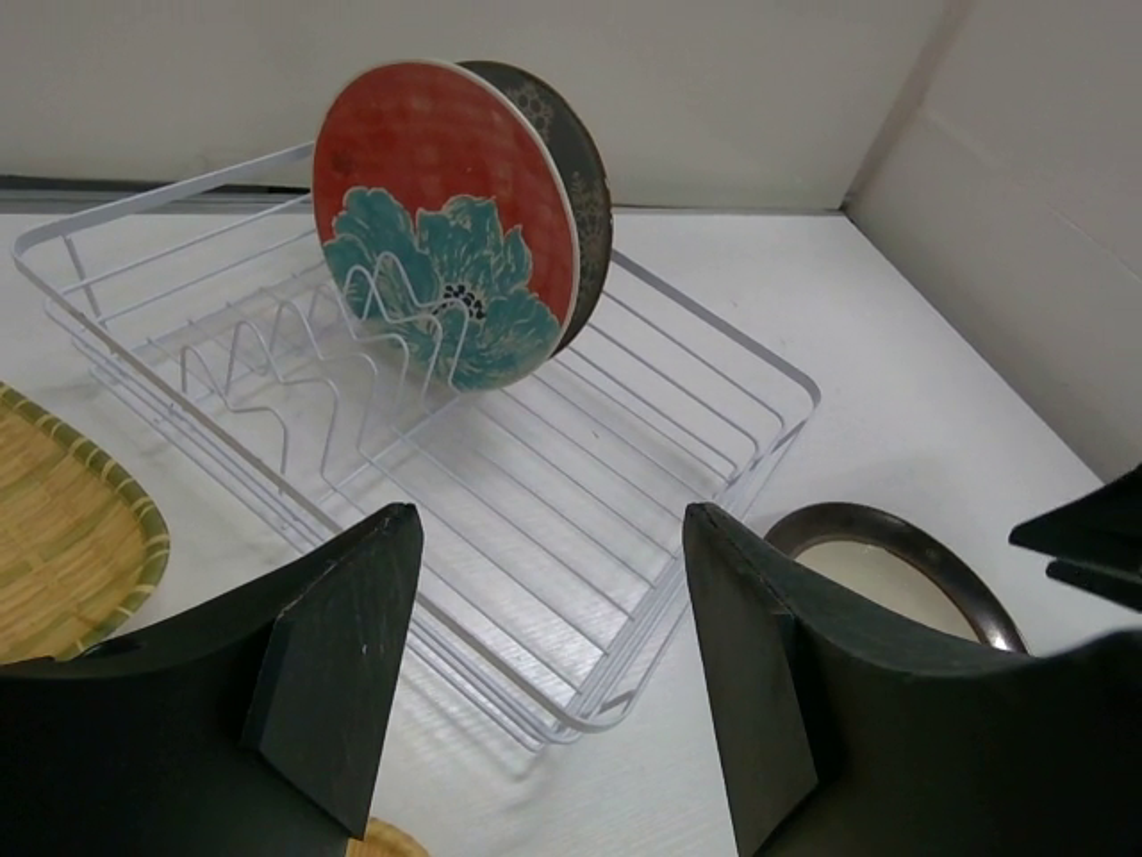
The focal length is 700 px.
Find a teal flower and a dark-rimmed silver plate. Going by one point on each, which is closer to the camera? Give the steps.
Teal flower: pixel (445, 216), depth ≈ 45.2 cm
Dark-rimmed silver plate: pixel (903, 568), depth ≈ 52.8 cm
Compare the depths: 45.2 < 52.8
Closer: teal flower
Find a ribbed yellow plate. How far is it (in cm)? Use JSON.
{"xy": [61, 536], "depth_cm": 37.3}
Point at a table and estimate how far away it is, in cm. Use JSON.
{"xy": [891, 340], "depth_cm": 77.5}
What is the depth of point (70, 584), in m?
0.360
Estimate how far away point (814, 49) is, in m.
0.776
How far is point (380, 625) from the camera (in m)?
0.118
